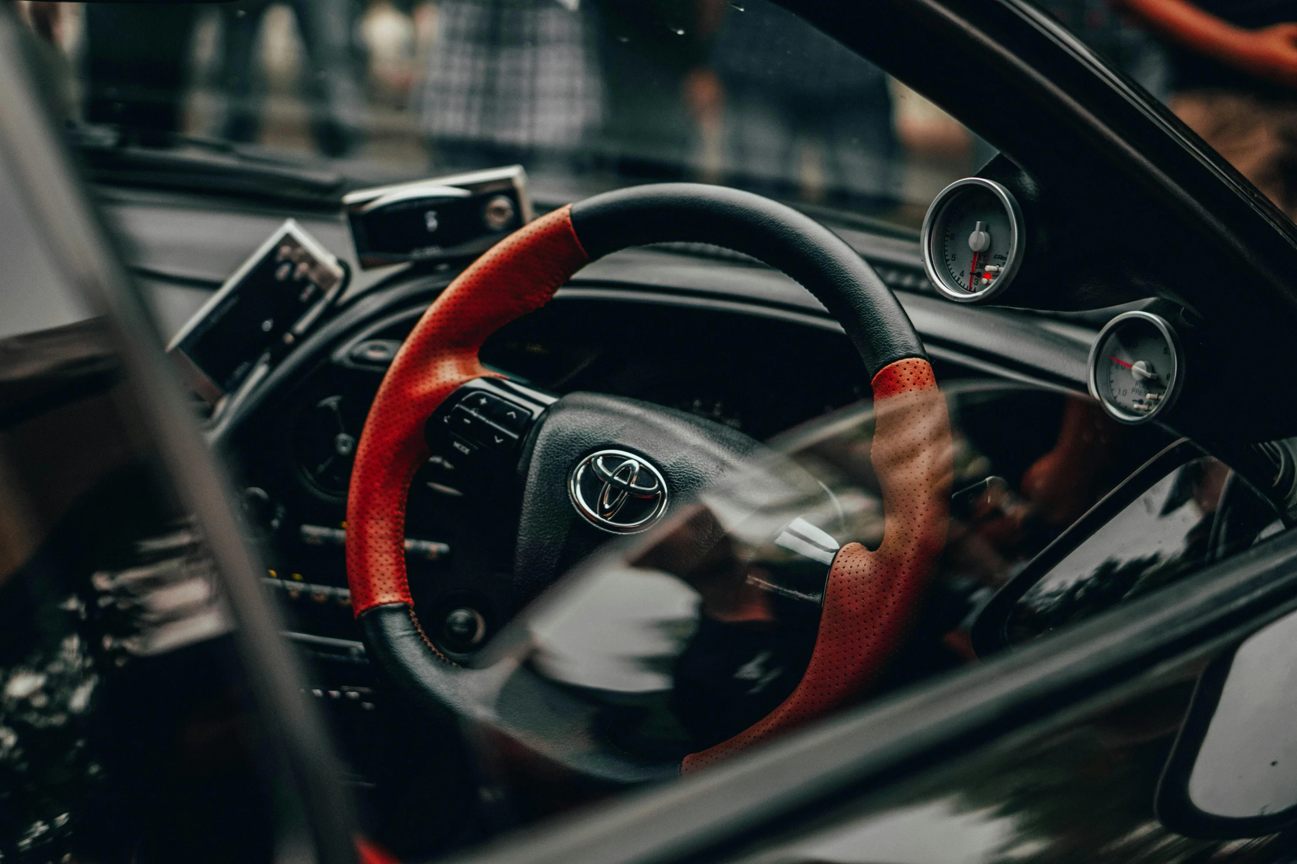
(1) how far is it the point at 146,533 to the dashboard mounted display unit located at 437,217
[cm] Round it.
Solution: approx. 61 cm
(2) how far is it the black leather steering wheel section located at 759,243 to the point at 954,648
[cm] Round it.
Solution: approx. 25 cm
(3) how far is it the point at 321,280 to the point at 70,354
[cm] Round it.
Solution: approx. 60 cm
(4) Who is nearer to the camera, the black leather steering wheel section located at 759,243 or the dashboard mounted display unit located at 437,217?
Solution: the black leather steering wheel section
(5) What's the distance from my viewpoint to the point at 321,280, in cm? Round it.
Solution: approx. 116 cm
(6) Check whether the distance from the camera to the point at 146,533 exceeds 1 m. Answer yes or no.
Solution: no
